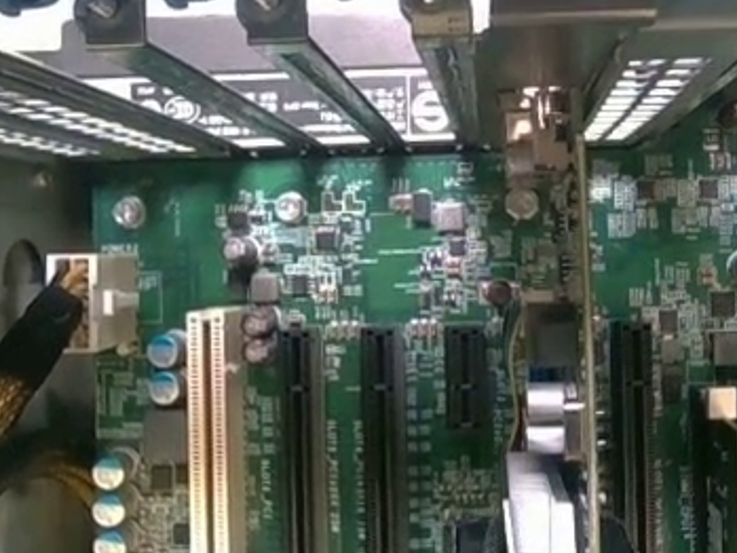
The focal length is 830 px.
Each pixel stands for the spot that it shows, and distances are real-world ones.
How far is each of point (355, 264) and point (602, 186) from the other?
66mm

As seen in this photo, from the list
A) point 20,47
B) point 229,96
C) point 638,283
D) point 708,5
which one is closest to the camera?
point 708,5

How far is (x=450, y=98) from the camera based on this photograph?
0.467ft

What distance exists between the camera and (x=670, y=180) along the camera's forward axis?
0.200 m

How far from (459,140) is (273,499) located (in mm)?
102

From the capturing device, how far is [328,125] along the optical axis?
187 millimetres

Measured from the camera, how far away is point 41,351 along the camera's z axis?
0.546ft

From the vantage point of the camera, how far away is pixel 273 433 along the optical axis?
218 mm

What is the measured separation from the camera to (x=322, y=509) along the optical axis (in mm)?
216

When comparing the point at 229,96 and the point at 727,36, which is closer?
the point at 727,36

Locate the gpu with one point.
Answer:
(547, 414)

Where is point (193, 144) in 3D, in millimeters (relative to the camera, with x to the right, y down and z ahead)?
(-40, -31, 198)

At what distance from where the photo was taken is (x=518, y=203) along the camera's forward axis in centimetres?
20.5

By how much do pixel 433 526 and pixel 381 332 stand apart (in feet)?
0.167

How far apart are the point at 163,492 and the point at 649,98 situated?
15.5 cm

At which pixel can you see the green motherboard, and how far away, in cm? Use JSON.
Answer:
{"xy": [332, 264], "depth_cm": 21.5}

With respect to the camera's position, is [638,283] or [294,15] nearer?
[294,15]

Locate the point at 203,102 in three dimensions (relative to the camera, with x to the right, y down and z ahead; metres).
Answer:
(-0.028, -0.030, 0.148)

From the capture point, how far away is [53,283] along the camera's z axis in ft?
0.608
